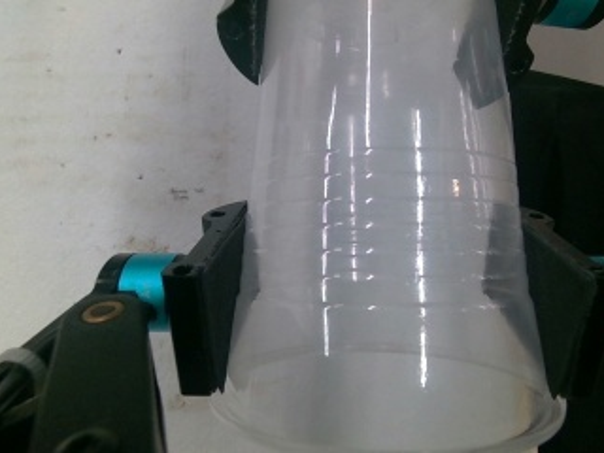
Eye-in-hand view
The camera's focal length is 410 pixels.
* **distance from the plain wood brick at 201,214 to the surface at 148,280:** can't see any plain wood brick
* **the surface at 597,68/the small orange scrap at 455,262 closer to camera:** small orange scrap not found
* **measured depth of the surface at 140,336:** 6.5 cm
